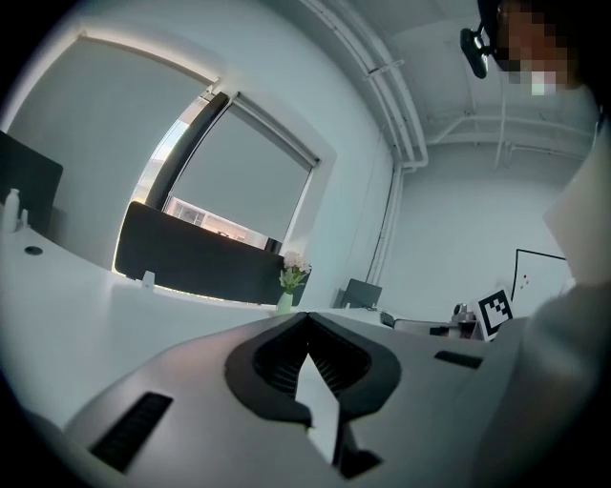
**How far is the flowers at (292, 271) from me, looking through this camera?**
Approximately 550 mm

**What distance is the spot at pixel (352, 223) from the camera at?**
Approximately 1105 mm

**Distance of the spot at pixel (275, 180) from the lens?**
Approximately 827 mm

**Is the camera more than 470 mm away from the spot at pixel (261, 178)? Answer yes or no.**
Yes

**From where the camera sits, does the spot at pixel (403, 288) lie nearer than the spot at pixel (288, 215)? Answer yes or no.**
No

